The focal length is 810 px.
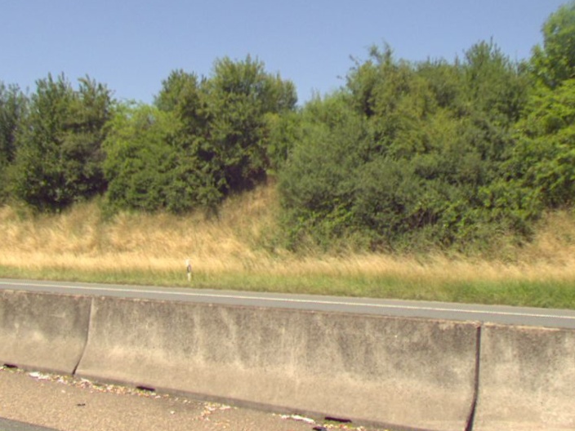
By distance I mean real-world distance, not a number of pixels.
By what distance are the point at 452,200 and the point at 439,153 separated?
2.35 metres

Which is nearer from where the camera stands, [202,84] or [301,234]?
[301,234]

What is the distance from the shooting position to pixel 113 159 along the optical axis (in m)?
42.5

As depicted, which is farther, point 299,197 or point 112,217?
point 112,217

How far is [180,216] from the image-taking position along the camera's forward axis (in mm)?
38991

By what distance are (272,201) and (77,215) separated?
11.8 meters

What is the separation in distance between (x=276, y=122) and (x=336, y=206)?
7.67m

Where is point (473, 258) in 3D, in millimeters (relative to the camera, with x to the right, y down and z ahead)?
(6055, 1369, 27452)

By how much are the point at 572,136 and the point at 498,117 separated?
2.70m

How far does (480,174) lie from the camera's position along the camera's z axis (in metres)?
29.1

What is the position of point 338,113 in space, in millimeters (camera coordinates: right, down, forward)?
(2092, -4165, 34567)

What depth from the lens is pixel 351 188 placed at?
1212 inches

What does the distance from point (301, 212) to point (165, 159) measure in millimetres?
10702

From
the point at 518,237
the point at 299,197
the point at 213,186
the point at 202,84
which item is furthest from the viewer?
the point at 202,84

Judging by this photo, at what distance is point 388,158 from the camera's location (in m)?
31.9

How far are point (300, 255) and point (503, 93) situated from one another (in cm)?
938

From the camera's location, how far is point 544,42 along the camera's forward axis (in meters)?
44.1

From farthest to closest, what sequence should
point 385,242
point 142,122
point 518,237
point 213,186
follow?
point 142,122
point 213,186
point 385,242
point 518,237

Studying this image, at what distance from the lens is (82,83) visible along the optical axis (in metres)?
45.4

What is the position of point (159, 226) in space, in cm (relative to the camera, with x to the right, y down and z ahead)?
(-616, 52, 3869)

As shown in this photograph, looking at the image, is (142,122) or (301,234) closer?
(301,234)

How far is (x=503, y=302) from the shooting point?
2254cm

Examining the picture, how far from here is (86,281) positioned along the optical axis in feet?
105
